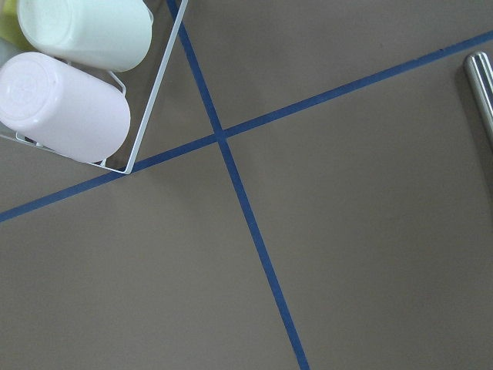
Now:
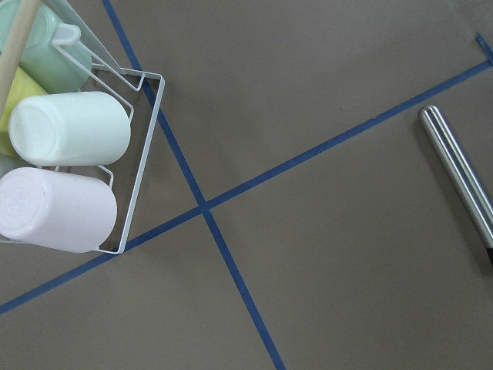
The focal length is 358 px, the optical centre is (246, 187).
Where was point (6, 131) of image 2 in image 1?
[13, 11]
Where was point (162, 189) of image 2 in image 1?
[177, 111]
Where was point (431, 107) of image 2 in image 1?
[480, 53]
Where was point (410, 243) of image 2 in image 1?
[434, 196]
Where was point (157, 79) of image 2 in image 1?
out of view
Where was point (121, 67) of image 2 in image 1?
out of view
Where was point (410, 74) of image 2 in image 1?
[461, 15]
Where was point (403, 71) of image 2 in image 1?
[454, 11]
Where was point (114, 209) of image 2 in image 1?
[127, 119]
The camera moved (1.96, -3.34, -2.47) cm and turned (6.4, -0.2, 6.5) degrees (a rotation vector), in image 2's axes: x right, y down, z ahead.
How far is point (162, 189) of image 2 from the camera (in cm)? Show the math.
Same point in image 1: (177, 111)
Lens distortion: small
With the camera's turn undone = (177, 111) rotated by (-6.4, 0.2, -6.5) degrees = (174, 160)
Shift in y = 160 - 189 = -29 px
Pixels from centre = 160 - 187 = -27 px
Depth = (focal length × move down - pixels from centre × move ahead) / shift = (358 × (-3.34) - (-27) × (-2.47)) / (-29) = (-1195.72 - 66.69) / (-29) = -1262.41 / (-29) = 43.5 cm
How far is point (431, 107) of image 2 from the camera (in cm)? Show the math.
Same point in image 1: (480, 53)
Lens distortion: small
With the camera's turn undone = (480, 53) rotated by (-6.4, 0.2, -6.5) degrees = (459, 72)
Shift in y = 72 - 107 = -35 px
Pixels from centre = 72 - 187 = -115 px
Depth = (focal length × move down - pixels from centre × move ahead) / shift = (358 × (-3.34) - (-115) × (-2.47)) / (-35) = (-1195.72 - 284.05) / (-35) = -1479.77 / (-35) = 42.3 cm
